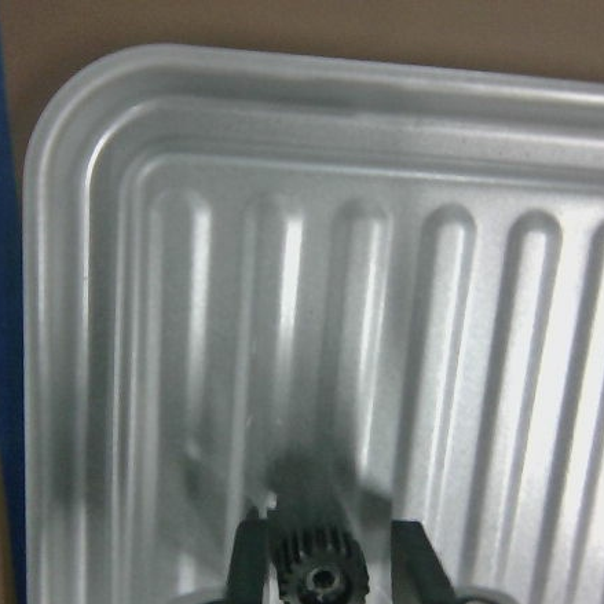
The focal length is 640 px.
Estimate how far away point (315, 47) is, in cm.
13.5
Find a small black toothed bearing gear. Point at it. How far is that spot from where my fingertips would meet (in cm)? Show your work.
Where the fingertips would meet: pixel (330, 565), depth ≈ 16.0 cm
Small black toothed bearing gear: pixel (321, 560), depth ≈ 14.6 cm
Ahead = object depth - fingertip depth = 14.6 - 16.0 = -1.4 cm
Right of the fingertips ≈ -0.3 cm
Down from the fingertips ≈ -0.6 cm
Distance = √(ahead² + right² + down²) = √((-1.4)² + (-0.3)² + (-0.6)²) = 1.6 cm
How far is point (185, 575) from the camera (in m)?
0.15
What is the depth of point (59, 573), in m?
0.15
